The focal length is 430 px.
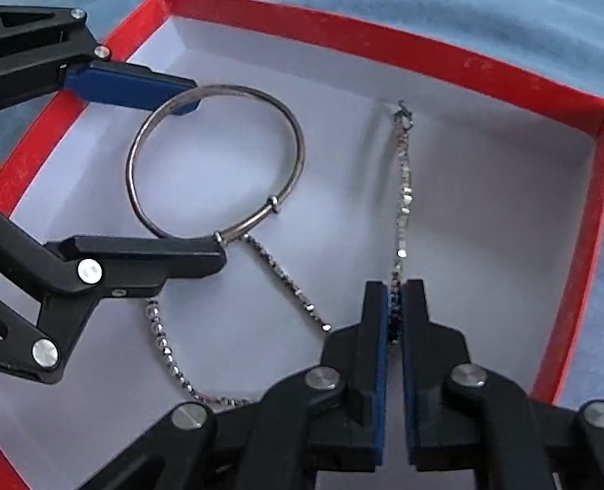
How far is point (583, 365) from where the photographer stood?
0.342 feet

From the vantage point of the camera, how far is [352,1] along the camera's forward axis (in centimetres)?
17.2

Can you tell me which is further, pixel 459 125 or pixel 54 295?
pixel 459 125

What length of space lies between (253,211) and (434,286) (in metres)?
0.065

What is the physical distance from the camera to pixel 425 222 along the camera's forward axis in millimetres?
130

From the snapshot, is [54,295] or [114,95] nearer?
[54,295]

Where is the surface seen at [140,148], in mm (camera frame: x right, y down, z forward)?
(-68, -37, 167)

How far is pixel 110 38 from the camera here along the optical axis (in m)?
0.160

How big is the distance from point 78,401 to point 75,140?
0.108 meters

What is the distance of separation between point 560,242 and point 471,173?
3.7 cm

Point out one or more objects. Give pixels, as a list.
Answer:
- silver bangle (298, 143)
- silver chain necklace (404, 191)

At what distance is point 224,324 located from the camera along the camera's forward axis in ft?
0.446

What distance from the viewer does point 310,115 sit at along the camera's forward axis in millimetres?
155

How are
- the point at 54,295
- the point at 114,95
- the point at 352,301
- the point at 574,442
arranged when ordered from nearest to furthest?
the point at 574,442 < the point at 54,295 < the point at 352,301 < the point at 114,95

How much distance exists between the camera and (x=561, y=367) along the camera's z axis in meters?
0.078

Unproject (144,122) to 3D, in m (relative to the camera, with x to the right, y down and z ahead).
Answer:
(-0.071, -0.051, 0.177)

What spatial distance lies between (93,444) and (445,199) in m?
0.152

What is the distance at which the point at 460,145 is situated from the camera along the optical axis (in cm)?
13.4
